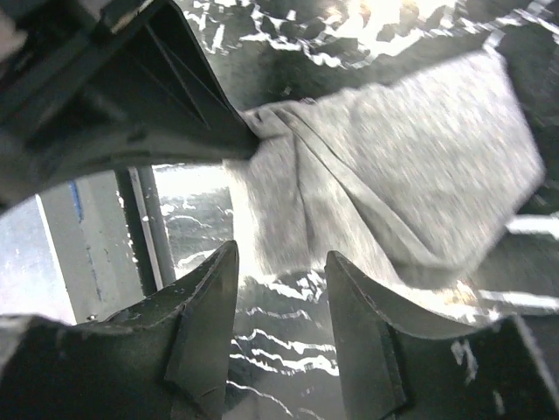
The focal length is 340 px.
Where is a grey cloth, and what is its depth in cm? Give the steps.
Location: (404, 177)
Edges: (234, 224), (535, 147)
Size in pixels = sqrt((535 - 234)^2 + (224 - 147)^2) = 311 px
Actual size ≈ 14.0 cm
Depth = focal length * actual size / size in pixels = 340 * 14.0 / 311 = 15.3 cm
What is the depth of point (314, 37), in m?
0.17
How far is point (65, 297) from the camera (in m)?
0.35
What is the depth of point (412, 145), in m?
0.15
